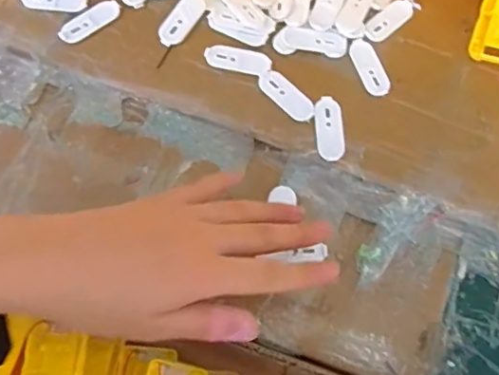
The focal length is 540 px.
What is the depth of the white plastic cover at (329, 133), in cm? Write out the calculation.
Opposite edges: (326, 96), (332, 161)
Physical size ≈ 4.9 cm
Size in pixels = √((332 - 326)² + (161 - 96)²) = 65 px
Distance = focal length · physical size / size in pixels = 540 · 4.9 / 65 = 40.7 cm
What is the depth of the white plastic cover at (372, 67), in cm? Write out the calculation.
Opposite edges: (356, 39), (382, 96)
Physical size ≈ 4.9 cm
Size in pixels = √((382 - 356)² + (96 - 39)²) = 63 px
Distance = focal length · physical size / size in pixels = 540 · 4.9 / 63 = 42.0 cm
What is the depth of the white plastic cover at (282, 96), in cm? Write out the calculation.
Opposite edges: (262, 74), (311, 119)
Physical size ≈ 5.0 cm
Size in pixels = √((311 - 262)² + (119 - 74)²) = 67 px
Distance = focal length · physical size / size in pixels = 540 · 5.0 / 67 = 40.3 cm
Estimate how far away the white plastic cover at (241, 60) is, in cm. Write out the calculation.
Opposite edges: (203, 53), (271, 66)
Physical size ≈ 5.3 cm
Size in pixels = √((271 - 203)² + (66 - 53)²) = 69 px
Distance = focal length · physical size / size in pixels = 540 · 5.3 / 69 = 41.5 cm
